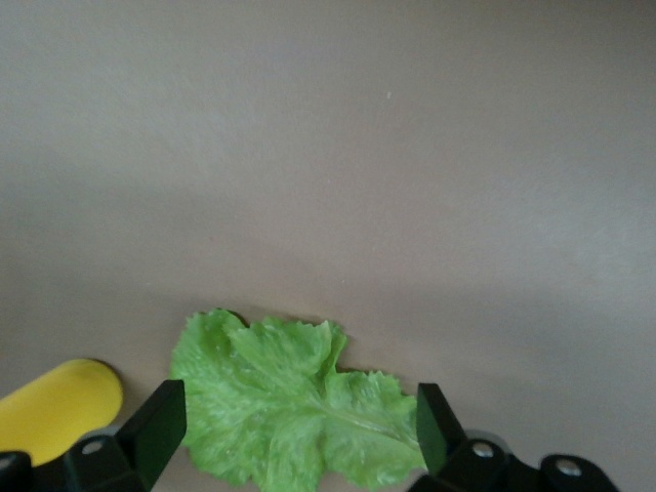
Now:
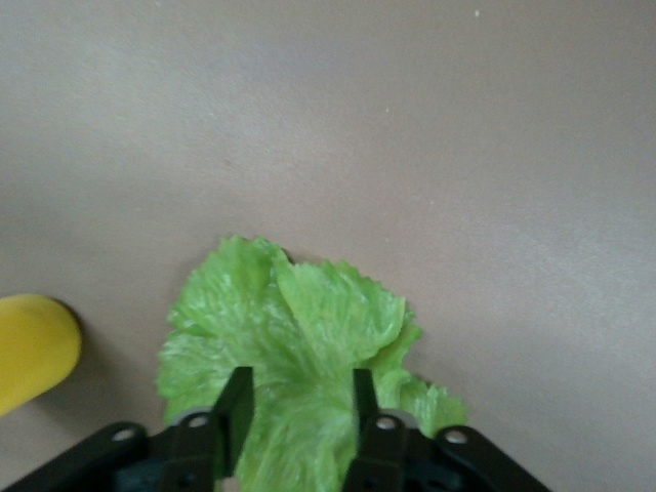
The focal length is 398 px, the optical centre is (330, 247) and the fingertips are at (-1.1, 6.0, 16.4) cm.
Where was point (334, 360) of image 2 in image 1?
[292, 383]
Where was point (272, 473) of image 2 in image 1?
[275, 475]
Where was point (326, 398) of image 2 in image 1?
[299, 409]
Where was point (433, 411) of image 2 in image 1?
[377, 390]
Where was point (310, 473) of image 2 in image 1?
[298, 468]
